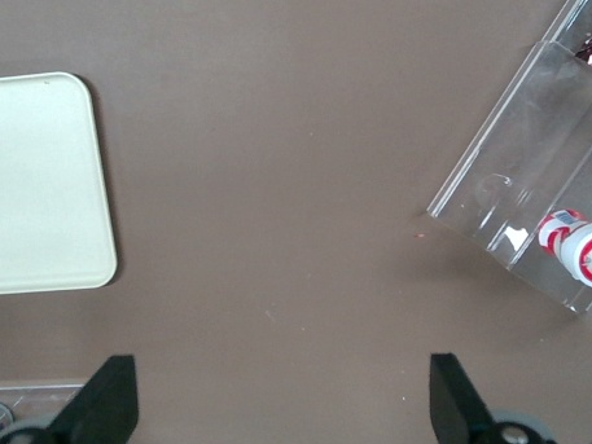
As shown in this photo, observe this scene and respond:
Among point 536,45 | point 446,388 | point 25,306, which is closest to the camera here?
point 446,388

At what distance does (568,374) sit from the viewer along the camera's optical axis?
0.628 m

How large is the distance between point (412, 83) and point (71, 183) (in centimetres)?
41.9

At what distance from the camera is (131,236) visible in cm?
64.0

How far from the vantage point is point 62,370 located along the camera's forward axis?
702 mm

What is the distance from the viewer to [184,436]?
0.703 meters

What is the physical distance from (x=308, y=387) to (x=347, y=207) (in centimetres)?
23.7

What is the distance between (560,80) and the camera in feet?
1.768

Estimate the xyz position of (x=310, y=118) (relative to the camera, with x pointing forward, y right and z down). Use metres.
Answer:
(0.584, 0.016, -0.119)

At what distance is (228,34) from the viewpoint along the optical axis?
56.9 centimetres

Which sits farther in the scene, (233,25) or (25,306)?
(25,306)

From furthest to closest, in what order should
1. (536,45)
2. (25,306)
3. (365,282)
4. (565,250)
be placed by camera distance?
(25,306)
(365,282)
(536,45)
(565,250)

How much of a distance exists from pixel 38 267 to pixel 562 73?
655 millimetres

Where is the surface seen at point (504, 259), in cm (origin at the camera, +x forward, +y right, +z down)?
(58.8, 24.0, 4.3)

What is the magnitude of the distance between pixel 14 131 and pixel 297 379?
0.456 metres

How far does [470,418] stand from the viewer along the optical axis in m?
0.109

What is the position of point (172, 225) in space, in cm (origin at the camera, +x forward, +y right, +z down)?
(63.1, -14.9, 0.4)

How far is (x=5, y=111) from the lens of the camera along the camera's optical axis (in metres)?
0.617

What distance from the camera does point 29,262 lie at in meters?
0.660

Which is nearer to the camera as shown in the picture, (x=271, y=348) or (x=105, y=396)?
(x=105, y=396)

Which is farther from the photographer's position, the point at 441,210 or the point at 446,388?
the point at 441,210

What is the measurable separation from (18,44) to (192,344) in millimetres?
413

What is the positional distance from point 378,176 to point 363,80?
11.1cm
